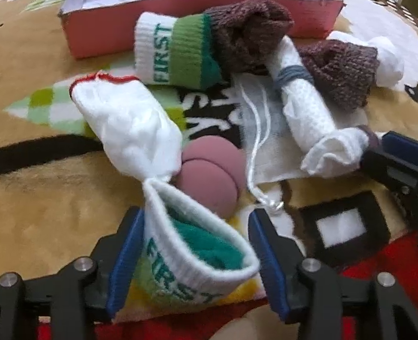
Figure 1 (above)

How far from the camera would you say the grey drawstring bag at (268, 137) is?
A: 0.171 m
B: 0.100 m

A

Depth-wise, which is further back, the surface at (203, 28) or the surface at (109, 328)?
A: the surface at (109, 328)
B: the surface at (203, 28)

B

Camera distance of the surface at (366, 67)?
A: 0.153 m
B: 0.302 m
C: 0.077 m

A

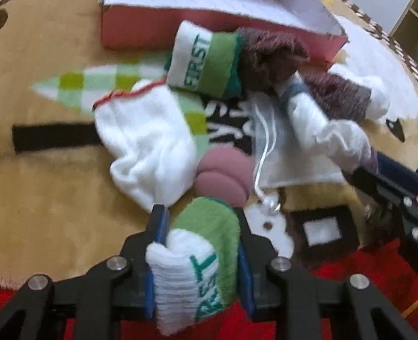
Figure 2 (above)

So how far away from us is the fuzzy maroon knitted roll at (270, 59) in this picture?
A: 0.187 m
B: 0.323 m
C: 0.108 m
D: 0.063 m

A

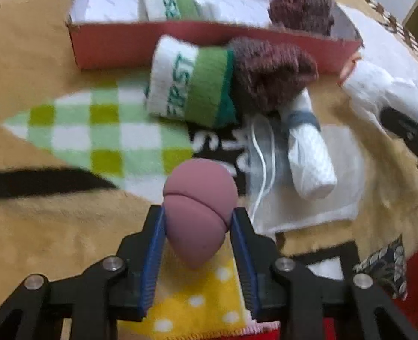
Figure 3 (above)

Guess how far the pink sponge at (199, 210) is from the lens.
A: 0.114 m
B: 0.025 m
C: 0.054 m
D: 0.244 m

A

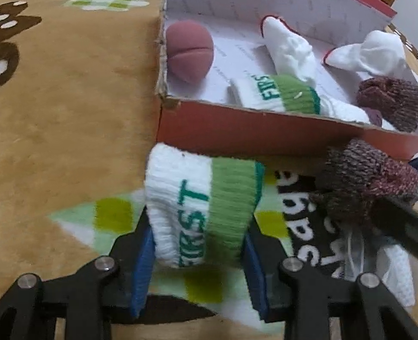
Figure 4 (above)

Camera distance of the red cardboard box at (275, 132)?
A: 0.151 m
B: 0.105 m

A

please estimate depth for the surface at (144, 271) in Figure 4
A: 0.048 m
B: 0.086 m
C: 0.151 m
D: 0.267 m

B

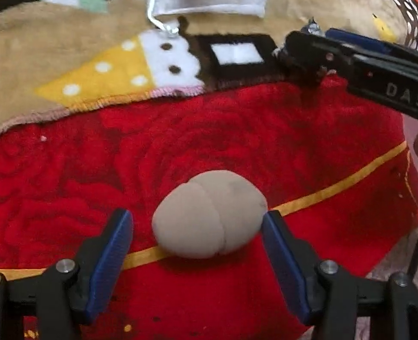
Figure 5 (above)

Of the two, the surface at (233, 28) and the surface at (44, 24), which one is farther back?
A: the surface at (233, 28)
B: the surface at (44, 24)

A

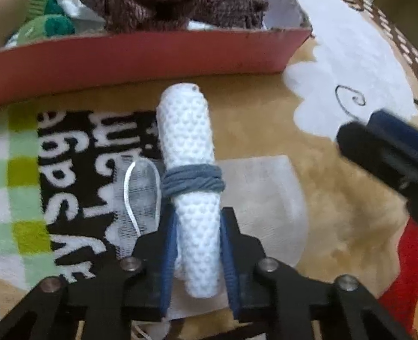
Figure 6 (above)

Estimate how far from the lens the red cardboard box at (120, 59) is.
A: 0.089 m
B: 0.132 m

B

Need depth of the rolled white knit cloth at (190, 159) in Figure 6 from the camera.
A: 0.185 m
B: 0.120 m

B

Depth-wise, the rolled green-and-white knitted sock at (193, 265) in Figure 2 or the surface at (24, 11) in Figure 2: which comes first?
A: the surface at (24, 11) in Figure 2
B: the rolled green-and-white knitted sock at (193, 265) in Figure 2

B

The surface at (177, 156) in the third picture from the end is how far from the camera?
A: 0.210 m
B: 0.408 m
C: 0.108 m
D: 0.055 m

C

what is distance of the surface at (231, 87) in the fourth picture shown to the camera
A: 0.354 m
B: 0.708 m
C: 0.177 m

C

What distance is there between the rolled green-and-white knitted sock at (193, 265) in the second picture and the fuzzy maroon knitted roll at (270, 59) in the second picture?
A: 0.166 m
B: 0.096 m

A

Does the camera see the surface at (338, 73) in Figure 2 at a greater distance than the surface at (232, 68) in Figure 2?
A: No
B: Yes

B

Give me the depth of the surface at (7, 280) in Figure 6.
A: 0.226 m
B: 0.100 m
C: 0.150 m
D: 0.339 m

B

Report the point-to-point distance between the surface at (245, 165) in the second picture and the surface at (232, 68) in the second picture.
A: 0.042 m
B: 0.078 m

B

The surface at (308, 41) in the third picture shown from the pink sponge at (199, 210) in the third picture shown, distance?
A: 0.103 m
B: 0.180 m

B

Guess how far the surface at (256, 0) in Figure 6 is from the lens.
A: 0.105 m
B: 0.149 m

B

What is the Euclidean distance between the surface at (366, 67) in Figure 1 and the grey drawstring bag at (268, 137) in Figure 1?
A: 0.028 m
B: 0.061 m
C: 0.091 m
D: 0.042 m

C

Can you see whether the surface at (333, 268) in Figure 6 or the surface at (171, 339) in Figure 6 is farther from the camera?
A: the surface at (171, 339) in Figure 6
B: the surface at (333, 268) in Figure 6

B

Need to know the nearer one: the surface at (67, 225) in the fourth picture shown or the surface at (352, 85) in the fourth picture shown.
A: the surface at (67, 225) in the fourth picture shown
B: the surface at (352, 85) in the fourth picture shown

A

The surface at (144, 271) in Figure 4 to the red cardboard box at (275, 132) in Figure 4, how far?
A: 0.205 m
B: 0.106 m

B

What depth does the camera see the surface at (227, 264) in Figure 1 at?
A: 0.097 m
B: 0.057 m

A

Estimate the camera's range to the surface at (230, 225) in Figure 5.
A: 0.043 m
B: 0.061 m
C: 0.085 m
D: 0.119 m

D

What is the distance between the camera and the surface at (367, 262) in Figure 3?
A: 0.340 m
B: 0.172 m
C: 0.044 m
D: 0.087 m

B

